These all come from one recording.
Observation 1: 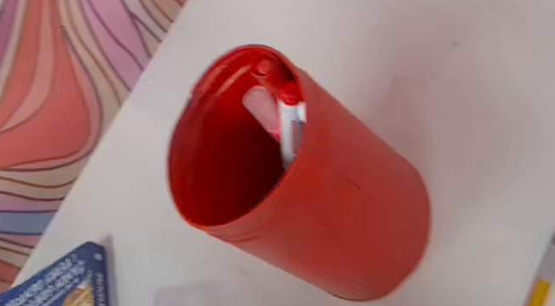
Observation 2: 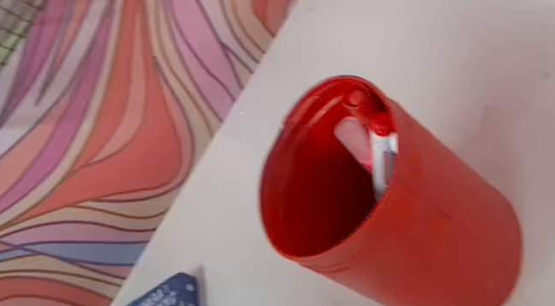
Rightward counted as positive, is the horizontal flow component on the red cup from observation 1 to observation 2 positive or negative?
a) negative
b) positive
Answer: b
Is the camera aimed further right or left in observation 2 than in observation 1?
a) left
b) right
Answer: a
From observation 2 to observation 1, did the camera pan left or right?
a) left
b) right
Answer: b
